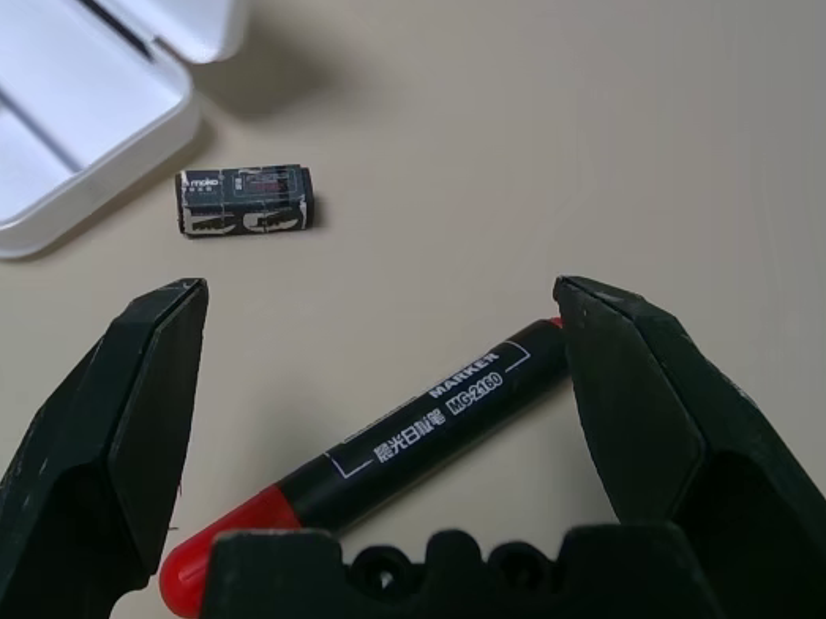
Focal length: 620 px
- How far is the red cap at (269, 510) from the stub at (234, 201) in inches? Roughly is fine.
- 4 inches
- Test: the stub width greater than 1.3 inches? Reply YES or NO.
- NO
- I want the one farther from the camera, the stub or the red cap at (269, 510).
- The stub
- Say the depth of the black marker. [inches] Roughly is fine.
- 6 inches
